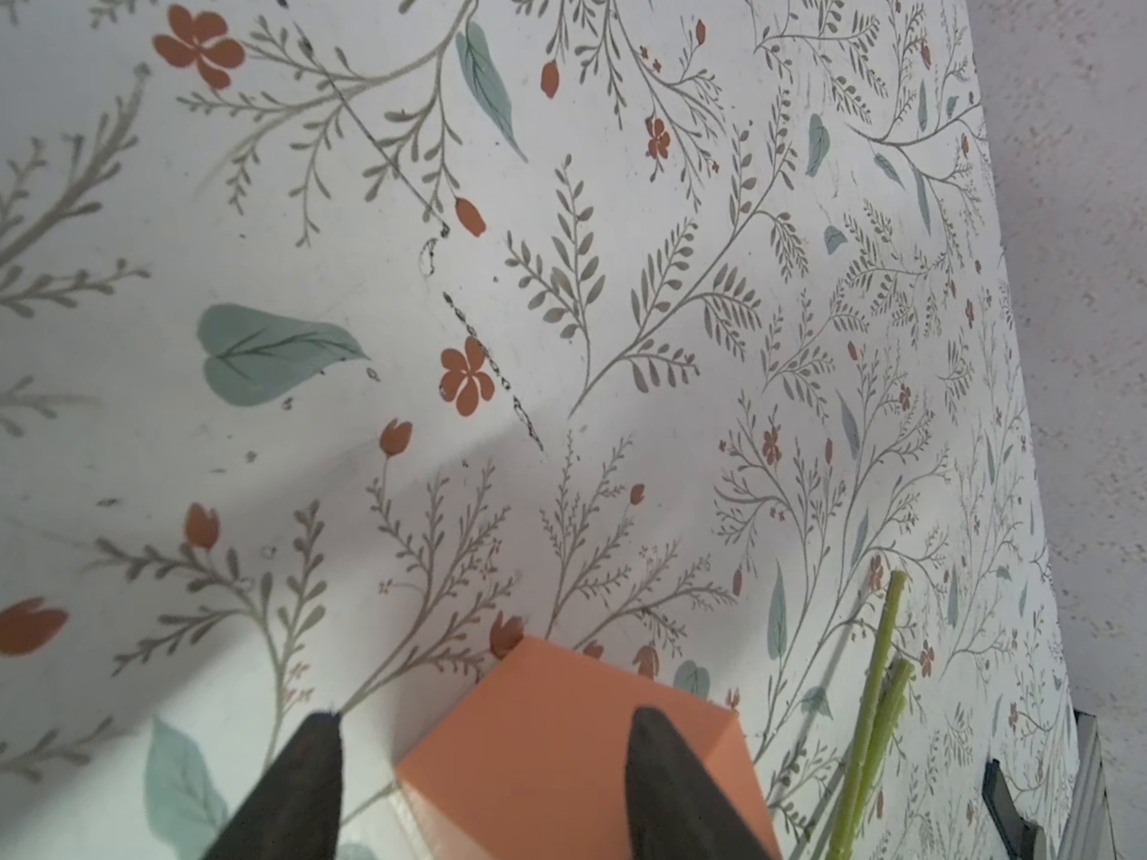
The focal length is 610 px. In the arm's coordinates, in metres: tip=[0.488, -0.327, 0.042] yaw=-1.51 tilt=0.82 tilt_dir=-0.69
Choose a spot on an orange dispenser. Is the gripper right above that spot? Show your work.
Orange dispenser: at (512, 778)
Going straight down, the gripper lands at: (393, 676)
Gap right in the picture ≈ 0.012 m
Gap up in the picture ≈ -0.013 m
Picture right, in the arm's axes = (cos(yaw), sin(yaw)) = (cos(-1.51), sin(-1.51)) = (0.061, -0.998)
Picture up, in the arm's axes = (-sin(yaw), cos(yaw)) = (0.998, 0.061)
Move = gap right × picture right + gap up × picture up = 0.012 × (0.061, -0.998) + (-0.013) × (0.998, 0.061) = (-0.012, -0.013) m
Target = tip + move = (0.488, -0.327) + (-0.012, -0.013) = (0.476, -0.340) m
Distance to move = √((-0.012)² + (-0.013)²) = 0.018 m
Lined up (within 0.02 m)? 0.018 < 0.02, so yes
